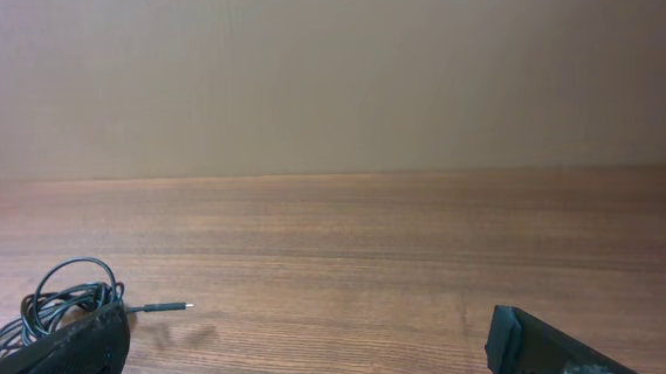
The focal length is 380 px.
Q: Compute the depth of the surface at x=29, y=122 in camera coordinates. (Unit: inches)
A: 26.0 inches.
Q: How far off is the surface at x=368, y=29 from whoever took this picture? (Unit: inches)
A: 21.2 inches.
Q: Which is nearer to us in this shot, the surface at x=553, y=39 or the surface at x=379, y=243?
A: The surface at x=379, y=243.
